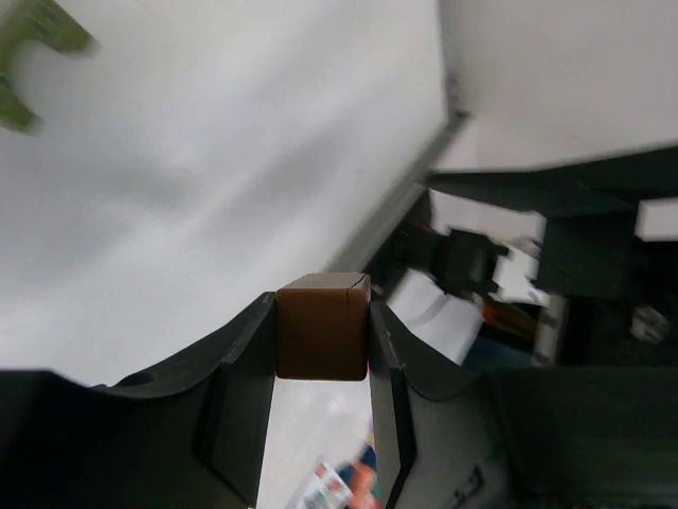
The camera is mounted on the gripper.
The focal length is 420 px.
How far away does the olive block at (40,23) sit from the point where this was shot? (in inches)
7 in from the camera.
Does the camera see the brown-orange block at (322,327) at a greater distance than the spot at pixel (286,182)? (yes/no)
no
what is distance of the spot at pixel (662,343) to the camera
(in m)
Its depth is about 0.16 m.
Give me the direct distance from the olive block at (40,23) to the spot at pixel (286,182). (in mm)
Roughly 223 mm.
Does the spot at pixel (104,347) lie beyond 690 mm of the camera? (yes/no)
no
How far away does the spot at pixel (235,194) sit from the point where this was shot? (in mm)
345 mm or so.
